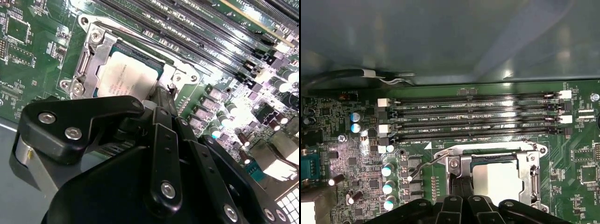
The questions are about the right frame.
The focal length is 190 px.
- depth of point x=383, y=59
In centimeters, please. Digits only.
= 9.7
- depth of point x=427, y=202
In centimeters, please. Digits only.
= 10.5
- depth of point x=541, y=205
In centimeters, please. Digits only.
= 17.0
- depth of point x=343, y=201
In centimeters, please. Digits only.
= 16.1
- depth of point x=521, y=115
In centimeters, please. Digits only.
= 16.6
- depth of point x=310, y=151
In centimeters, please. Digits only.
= 15.5
